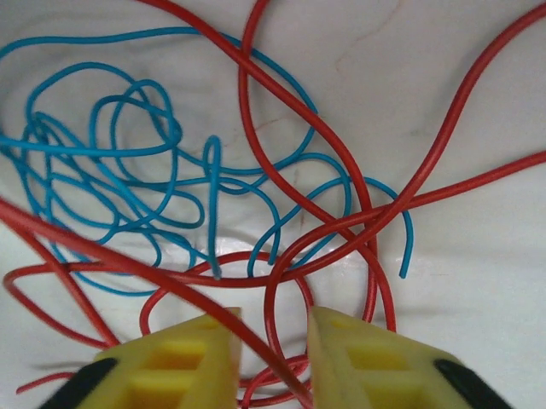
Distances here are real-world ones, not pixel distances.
Q1. Could you work out the distance between the spot at 28,117 and the spot at 463,209?
A1. About 0.152 metres

Q2. If you stretched a string from the spot at 510,37 straight to the spot at 197,42, how long would it be?
A2. About 0.084 metres

Q3. I'd like the distance from the camera to the spot at 415,318.
A3. About 0.118 metres

